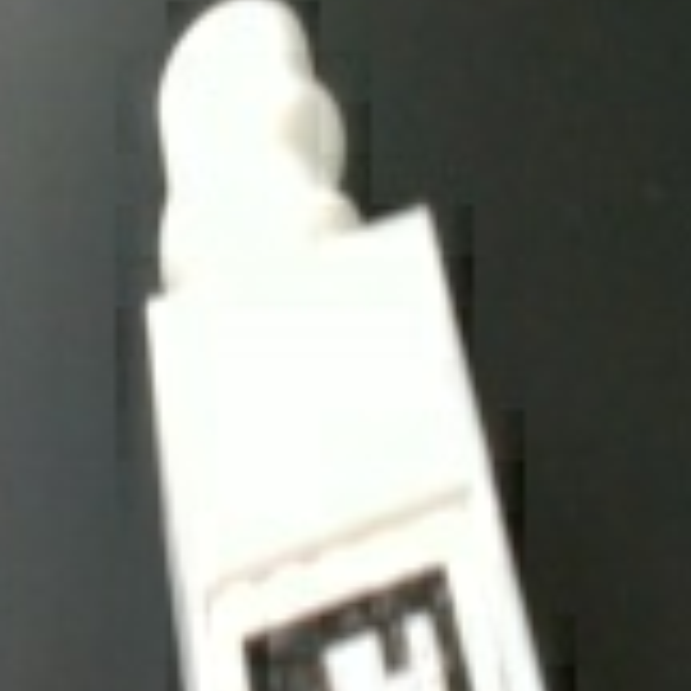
Input: I'd like the distance from the camera to the point at (28, 188).
Output: 139 mm
Input: Distance from camera to the point at (451, 47): does it exceed 190 mm?
Output: no
Input: Estimate how far from the lens the point at (521, 444) is.
Output: 134 mm
Input: Please tell me the depth of the point at (655, 444) as seen from the camera.
Output: 136 mm
Input: Range to the point at (457, 508)?
Output: 96 mm
Input: What depth does the camera see the point at (483, 380) at?
Output: 136 mm
